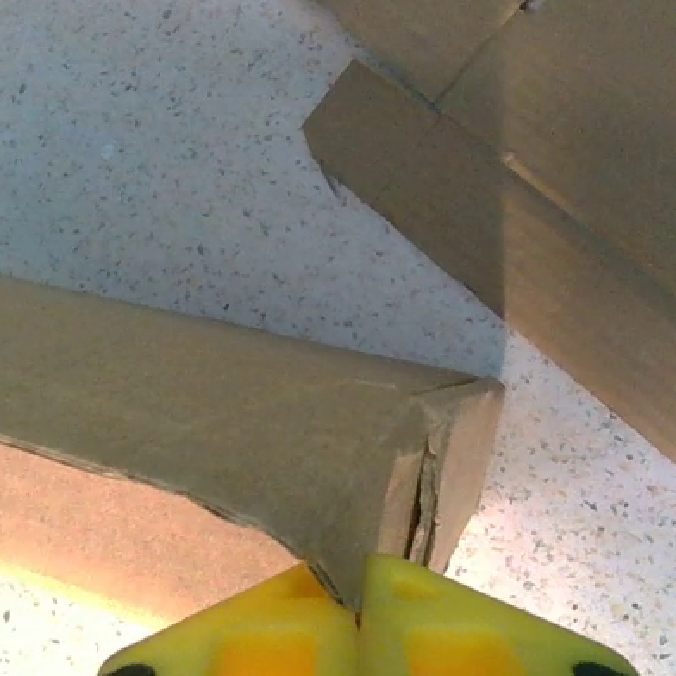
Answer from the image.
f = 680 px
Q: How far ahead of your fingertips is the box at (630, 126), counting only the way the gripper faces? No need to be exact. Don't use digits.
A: Two hundred one millimetres
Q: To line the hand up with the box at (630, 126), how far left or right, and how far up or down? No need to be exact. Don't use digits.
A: One hundred five millimetres right, thirty-two millimetres up
